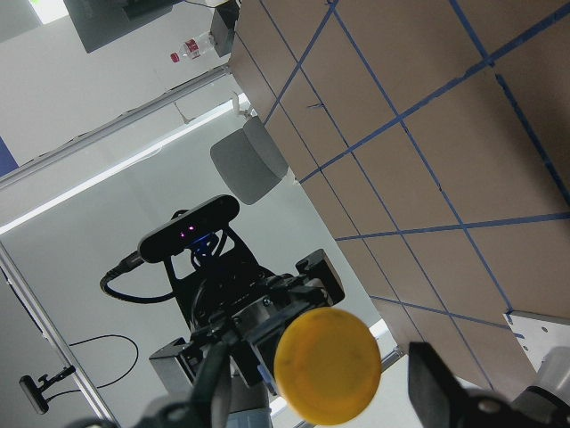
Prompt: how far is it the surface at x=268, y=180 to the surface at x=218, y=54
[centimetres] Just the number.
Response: 85.6

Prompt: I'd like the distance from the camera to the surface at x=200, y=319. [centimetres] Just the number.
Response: 30.1

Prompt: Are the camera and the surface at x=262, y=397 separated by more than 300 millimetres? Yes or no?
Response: yes

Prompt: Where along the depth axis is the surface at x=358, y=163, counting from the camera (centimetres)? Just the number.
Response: 101.6

